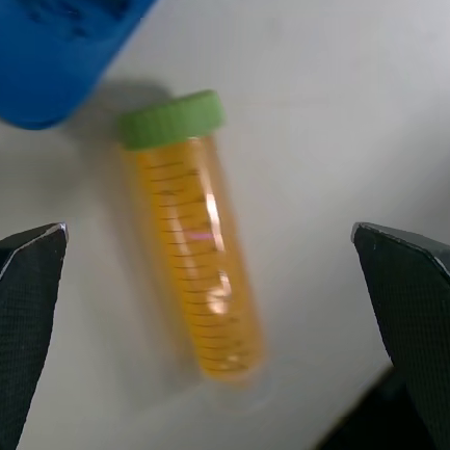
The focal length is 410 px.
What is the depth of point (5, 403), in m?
0.067
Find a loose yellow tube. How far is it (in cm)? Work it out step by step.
Position in the image: (194, 263)
Edge pixels: (149, 246), (235, 231)
Span in the image = sqrt((235 - 149)**2 + (246 - 231)**2) = 87 px
Actual span ~ 3.3 cm
Distance from the camera = focal length * actual span / span in the image = 410 * 3.3 / 87 = 15.6 cm
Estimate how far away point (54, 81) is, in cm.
11.9
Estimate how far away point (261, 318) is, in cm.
17.8
